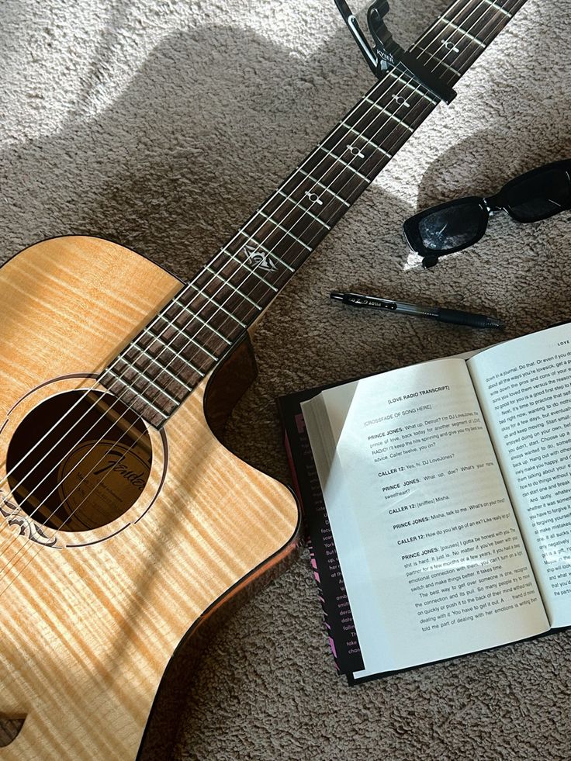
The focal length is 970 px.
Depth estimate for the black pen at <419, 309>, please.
About 29.8 inches from the camera.

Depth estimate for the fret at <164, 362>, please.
About 25.9 inches from the camera.

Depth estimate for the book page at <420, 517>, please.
About 27.1 inches from the camera.

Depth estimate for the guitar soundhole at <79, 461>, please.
About 26.7 inches from the camera.

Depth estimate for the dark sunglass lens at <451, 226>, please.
About 29.9 inches from the camera.

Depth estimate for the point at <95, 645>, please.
About 24.2 inches from the camera.

